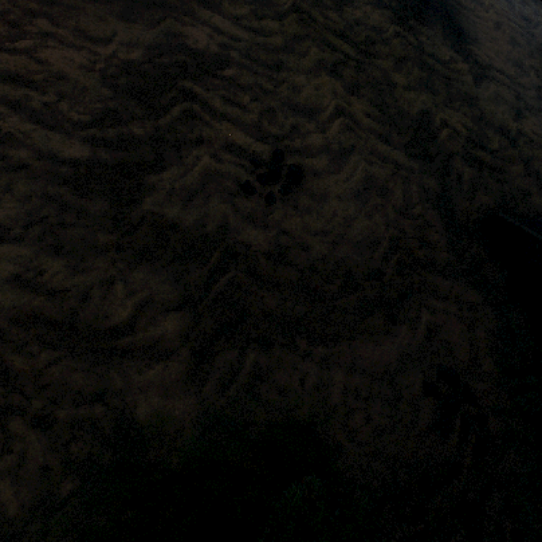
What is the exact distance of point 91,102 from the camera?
2939 millimetres

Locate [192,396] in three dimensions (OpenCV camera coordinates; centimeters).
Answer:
(-40, 66, 239)

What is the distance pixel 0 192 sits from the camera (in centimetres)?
249

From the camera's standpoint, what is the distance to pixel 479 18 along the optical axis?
6.16 meters

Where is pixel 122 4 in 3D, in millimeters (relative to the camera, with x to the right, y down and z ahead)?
(-1151, -2110, 3422)

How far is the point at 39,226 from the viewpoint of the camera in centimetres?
246

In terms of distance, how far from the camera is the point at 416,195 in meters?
3.74

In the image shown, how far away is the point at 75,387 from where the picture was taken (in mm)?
2228

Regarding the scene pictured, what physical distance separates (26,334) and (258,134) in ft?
6.83

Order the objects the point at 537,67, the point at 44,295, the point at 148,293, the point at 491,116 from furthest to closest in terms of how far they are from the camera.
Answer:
the point at 537,67
the point at 491,116
the point at 148,293
the point at 44,295

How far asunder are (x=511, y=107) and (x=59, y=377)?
19.1 ft

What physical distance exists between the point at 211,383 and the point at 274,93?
8.15 feet

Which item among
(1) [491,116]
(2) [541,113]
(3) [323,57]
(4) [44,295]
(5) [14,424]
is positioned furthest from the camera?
(2) [541,113]

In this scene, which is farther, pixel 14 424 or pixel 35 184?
pixel 35 184

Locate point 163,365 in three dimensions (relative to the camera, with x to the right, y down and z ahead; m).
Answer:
(-0.55, 0.49, 2.40)

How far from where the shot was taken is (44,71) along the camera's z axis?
9.53 ft

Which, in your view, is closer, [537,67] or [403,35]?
[403,35]

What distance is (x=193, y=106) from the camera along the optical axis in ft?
10.6

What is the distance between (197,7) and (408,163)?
2.34 metres

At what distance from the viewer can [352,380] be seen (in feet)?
9.04

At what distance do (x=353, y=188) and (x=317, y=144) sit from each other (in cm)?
49

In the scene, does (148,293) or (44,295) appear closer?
(44,295)

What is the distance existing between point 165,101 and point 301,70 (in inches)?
56.8
